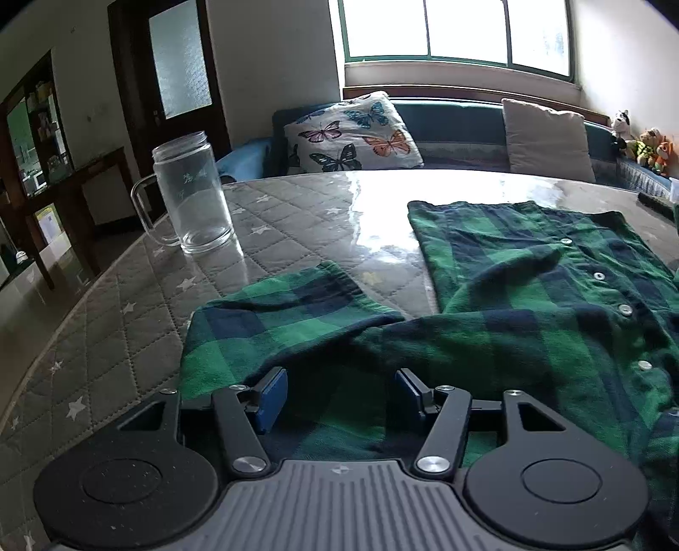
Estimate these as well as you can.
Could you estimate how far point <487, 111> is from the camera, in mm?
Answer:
about 1438 mm
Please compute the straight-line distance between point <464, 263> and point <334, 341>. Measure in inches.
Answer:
about 6.4 in
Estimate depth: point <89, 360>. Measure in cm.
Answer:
about 23.6 cm
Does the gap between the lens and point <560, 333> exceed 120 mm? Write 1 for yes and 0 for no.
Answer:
1
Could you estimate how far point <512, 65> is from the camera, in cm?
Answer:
about 177.6 cm
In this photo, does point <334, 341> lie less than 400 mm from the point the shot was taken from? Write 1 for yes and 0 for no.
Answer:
1
